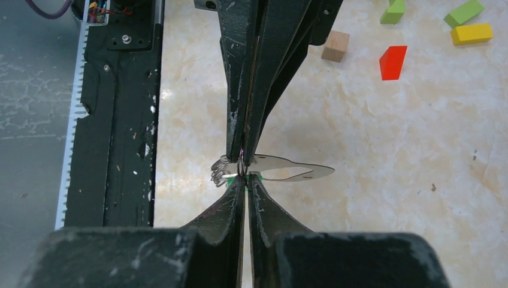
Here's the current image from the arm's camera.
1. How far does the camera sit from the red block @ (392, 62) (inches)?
I'd say 14.6 inches.
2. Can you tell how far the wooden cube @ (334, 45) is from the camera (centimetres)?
It's 36.6 centimetres away.
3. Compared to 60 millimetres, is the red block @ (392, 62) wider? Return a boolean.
False
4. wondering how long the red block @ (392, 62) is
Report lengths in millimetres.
49 millimetres or so.
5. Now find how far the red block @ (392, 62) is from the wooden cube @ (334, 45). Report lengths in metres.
It's about 0.088 metres.
